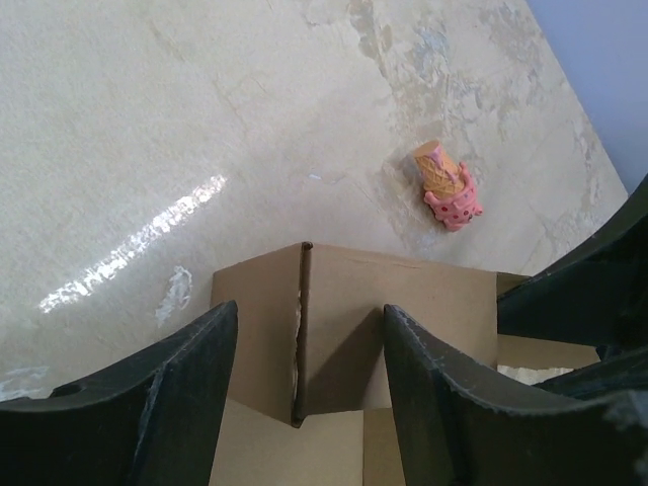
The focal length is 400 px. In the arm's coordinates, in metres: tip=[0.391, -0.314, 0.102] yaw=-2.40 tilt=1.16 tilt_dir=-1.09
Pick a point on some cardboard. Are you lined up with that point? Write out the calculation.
Cardboard: at (311, 299)
Where the gripper would land if it went straight down: (308, 311)
Gap right in the picture ≈ -0.007 m
Gap up in the picture ≈ 0.003 m
Picture right, in the arm's axes = (cos(yaw), sin(yaw)) = (cos(-2.40), sin(-2.40)) = (-0.737, -0.675)
Picture up, in the arm's axes = (-sin(yaw), cos(yaw)) = (0.675, -0.737)
Move = gap right × picture right + gap up × picture up = -0.007 × (-0.737, -0.675) + 0.003 × (0.675, -0.737) = (0.007, 0.003) m
Target = tip + move = (0.391, -0.314) + (0.007, 0.003) = (0.398, -0.311) m
Distance to move = √(0.007² + 0.003²) = 0.008 m
Lined up (within 0.02 m)? 0.008 < 0.02, so yes
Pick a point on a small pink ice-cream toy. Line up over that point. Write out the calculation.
Small pink ice-cream toy: at (451, 191)
Where the gripper would land if it went straight down: (308, 311)
Gap right in the picture ≈ 0.149 m
Gap up in the picture ≈ 0.099 m
Picture right, in the arm's axes = (cos(yaw), sin(yaw)) = (cos(-2.40), sin(-2.40)) = (-0.737, -0.675)
Picture up, in the arm's axes = (-sin(yaw), cos(yaw)) = (0.675, -0.737)
Move = gap right × picture right + gap up × picture up = 0.149 × (-0.737, -0.675) + 0.099 × (0.675, -0.737) = (-0.043, -0.174) m
Target = tip + move = (0.391, -0.314) + (-0.043, -0.174) = (0.348, -0.488) m
Distance to move = √((-0.043)² + (-0.174)²) = 0.179 m
Lined up to begin with (within 0.02 m)? 0.179 ≥ 0.02, so no
